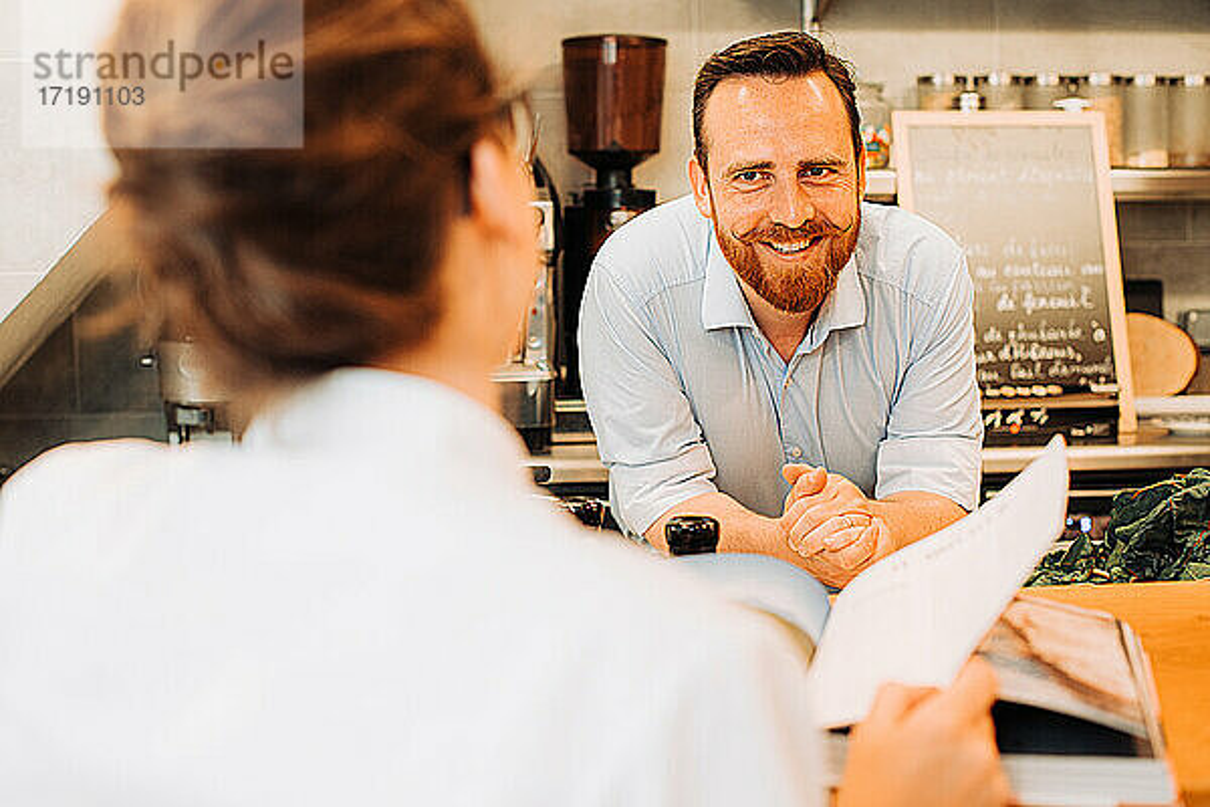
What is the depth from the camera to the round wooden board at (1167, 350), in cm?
323.4
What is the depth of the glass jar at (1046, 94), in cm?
316.2
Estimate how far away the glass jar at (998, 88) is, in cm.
315.2
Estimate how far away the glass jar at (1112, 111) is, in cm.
314.3
